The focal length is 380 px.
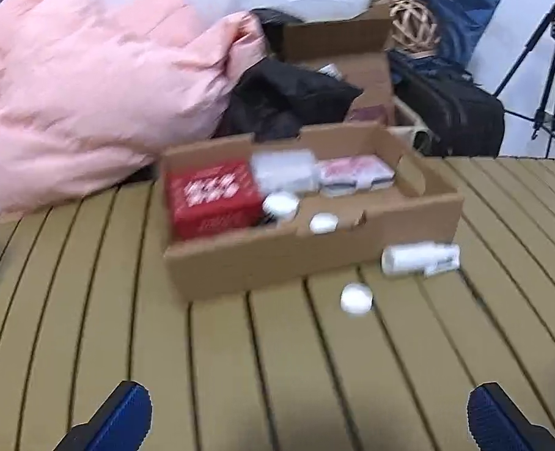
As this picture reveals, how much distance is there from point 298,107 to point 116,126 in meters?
0.261

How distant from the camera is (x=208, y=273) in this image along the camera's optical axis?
32.8 cm

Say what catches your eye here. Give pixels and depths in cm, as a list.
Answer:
- slatted wooden table (286, 387): 27.6 cm
- white bottle (418, 257): 35.5 cm
- red box (213, 196): 43.1 cm
- small white round jar (354, 300): 33.6 cm
- open cardboard box (310, 254): 34.8 cm

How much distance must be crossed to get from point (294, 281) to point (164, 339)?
137 millimetres

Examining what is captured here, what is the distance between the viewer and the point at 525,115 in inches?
44.32

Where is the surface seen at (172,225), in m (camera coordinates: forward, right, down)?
(0.399, -0.114, -0.002)

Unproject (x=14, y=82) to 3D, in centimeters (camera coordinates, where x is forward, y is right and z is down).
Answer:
(41.9, -38.0, -22.0)

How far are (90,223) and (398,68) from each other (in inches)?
26.36

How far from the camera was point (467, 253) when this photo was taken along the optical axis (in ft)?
1.282

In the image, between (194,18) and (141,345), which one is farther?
(194,18)

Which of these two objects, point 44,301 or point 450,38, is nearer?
point 44,301

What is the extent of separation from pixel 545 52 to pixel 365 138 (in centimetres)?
105.7

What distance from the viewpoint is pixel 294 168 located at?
18.17 inches

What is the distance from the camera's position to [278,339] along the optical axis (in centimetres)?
31.4

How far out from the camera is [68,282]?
0.380m

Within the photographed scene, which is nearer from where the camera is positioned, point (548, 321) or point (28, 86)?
point (548, 321)

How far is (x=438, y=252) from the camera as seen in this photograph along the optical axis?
1.195 ft

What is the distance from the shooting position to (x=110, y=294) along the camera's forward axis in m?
0.363
